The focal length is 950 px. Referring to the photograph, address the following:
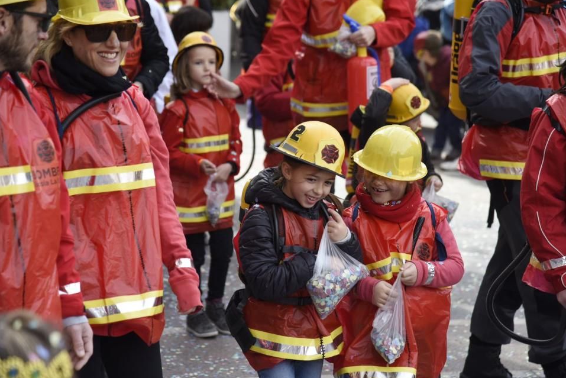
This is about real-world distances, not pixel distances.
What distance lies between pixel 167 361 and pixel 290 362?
5.65 feet

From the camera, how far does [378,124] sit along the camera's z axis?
17.3 ft

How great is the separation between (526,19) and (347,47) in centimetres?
137

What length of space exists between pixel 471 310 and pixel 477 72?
2246 mm

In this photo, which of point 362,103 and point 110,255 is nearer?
point 110,255

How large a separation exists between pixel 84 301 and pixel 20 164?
2.17 feet

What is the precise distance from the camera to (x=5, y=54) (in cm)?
276

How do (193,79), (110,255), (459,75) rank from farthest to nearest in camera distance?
1. (193,79)
2. (459,75)
3. (110,255)

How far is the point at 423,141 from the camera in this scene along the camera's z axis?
17.4ft

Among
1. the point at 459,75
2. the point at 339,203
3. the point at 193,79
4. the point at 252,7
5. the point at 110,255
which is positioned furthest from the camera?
the point at 252,7

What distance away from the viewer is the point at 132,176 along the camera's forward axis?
3.33 m

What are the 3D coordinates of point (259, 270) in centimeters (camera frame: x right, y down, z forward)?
(-9, 31, 364)

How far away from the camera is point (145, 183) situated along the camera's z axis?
11.1ft

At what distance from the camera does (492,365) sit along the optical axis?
5.01 m

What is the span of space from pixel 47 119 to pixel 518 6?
8.73ft

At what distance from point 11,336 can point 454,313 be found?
478cm

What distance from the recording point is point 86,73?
3.28 m

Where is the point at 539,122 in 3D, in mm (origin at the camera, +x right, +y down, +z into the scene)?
(1083, -280, 4013)

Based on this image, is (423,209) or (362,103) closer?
(423,209)

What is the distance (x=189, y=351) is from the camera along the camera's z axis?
5.56 m

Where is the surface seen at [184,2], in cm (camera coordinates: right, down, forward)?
(-82, -157, 798)

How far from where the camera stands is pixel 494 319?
173 inches

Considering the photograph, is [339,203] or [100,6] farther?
[339,203]
